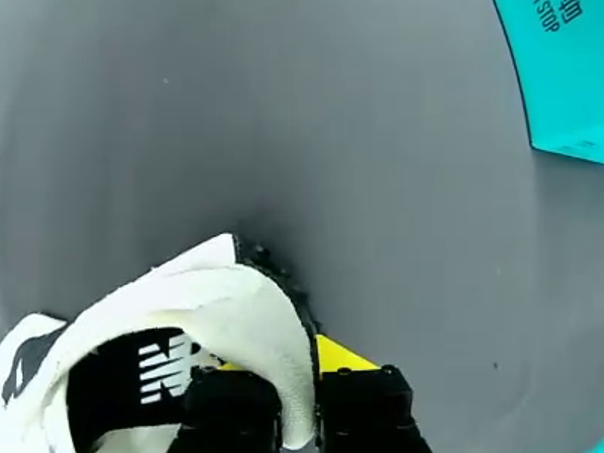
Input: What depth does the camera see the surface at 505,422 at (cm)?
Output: ~19.6 cm
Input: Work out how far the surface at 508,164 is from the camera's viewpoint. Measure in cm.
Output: ~19.6 cm
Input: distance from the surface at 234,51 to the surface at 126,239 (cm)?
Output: ~13.7 cm
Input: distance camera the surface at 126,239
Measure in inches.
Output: ~6.8 in
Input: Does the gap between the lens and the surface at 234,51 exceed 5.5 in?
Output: yes
